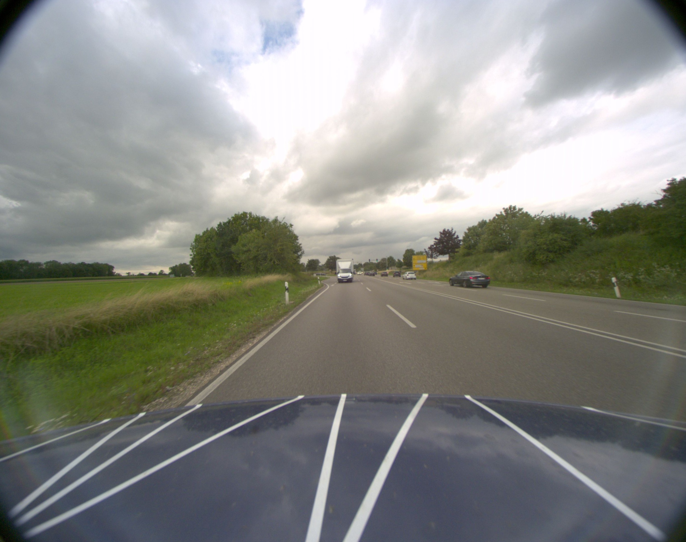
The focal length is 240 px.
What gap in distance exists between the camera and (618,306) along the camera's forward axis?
1015 cm

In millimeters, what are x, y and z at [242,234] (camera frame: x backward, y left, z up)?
(-37959, 16132, 6238)

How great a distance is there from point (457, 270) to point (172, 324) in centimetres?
4025

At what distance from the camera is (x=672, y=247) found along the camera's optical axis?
14688mm

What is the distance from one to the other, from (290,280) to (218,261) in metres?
30.4

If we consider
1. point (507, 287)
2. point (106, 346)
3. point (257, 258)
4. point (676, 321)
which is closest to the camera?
point (106, 346)

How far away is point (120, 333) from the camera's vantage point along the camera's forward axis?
6.06 m

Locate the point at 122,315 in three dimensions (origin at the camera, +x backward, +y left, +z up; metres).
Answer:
(-6.45, 5.94, -1.12)

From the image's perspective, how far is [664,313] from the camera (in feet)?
28.0

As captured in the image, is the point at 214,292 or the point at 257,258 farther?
the point at 257,258

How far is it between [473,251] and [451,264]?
891 cm

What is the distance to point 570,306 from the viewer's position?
1041 centimetres

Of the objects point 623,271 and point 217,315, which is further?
point 623,271

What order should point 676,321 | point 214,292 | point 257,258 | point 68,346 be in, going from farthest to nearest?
point 257,258
point 214,292
point 676,321
point 68,346

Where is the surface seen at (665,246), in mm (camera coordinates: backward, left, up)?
(-15388, -20529, 1744)

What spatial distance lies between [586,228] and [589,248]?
3470 millimetres

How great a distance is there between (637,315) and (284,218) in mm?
28692

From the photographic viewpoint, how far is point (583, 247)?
1969cm

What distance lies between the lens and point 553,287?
19.1 m

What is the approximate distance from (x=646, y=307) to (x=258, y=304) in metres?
17.2

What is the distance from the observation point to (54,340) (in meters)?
4.69

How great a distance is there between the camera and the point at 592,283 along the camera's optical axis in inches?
642

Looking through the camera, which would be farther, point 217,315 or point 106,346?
point 217,315
